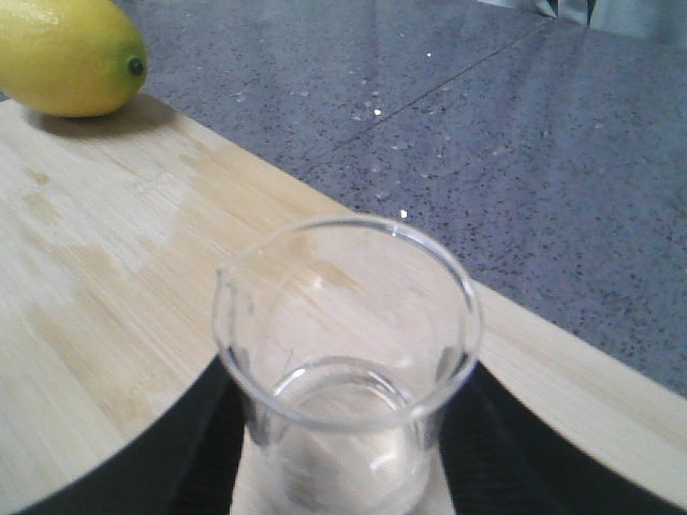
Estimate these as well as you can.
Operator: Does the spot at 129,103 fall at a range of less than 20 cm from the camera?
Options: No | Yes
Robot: No
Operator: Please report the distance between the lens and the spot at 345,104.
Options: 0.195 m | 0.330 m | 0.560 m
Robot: 0.330 m
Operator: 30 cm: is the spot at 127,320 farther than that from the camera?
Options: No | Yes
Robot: No
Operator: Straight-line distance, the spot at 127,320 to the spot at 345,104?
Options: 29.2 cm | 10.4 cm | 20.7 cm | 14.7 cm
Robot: 20.7 cm
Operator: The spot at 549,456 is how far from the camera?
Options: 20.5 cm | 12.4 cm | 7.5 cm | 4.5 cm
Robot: 7.5 cm
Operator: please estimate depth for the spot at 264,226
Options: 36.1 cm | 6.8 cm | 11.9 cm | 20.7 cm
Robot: 20.7 cm
